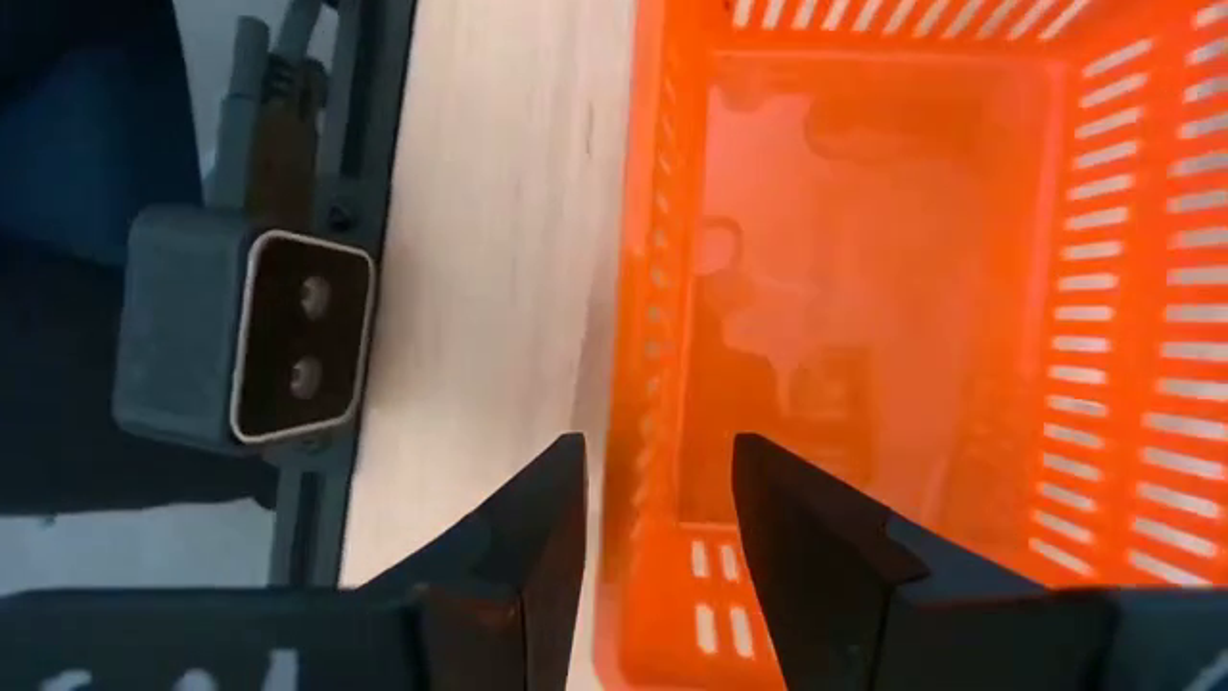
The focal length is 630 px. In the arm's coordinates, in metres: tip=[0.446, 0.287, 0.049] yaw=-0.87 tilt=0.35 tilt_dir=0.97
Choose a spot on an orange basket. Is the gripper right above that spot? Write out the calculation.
Orange basket: at (923, 294)
Going straight down, the gripper lands at: (671, 426)
Offset right in the picture ≈ 0.062 m
Offset up in the picture ≈ 0.032 m
Picture right, in the arm's axes = (cos(yaw), sin(yaw)) = (cos(-0.87), sin(-0.87)) = (0.645, -0.764)
Picture up, in the arm's axes = (-sin(yaw), cos(yaw)) = (0.764, 0.645)
Move = offset right × picture right + offset up × picture up = 0.062 × (0.645, -0.764) + 0.032 × (0.764, 0.645) = (0.064, -0.027) m
New position = tip + move = (0.446, 0.287) + (0.064, -0.027) = (0.510, 0.260) m
Length of the move = √(0.064² + (-0.027)²) = 0.069 m
Lined up (within 0.02 m)? 0.069 ≥ 0.02, so no
